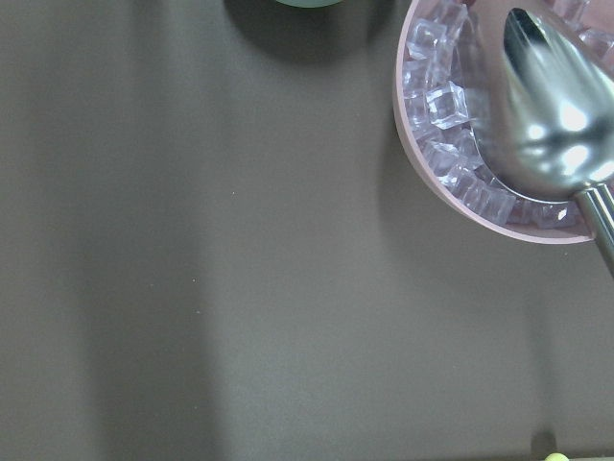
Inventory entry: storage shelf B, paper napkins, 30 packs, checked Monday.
Q: What's the distance to the pink ice bowl at pixel (449, 107) from the camera position? A rough figure will do.
A: From where the picture was taken, the pink ice bowl at pixel (449, 107) is about 30 centimetres away.
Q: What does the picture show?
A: It shows a metal scoop over a pink bowl of clear, ice-like cubes on a grey surface.
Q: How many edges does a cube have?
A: 12 edges
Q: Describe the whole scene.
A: A pink bowl filled with clear, ice-like cubes sits at the upper right of a plain grey surface, with a shiny metal scoop over it. Part of a green object shows at the top edge, and a small yellow-green item peeks in at the bottom right. Most of the surface is empty, with soft shadows across it.
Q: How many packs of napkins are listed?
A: 30 packs
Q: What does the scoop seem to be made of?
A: The scoop seems to be made of shiny metal.
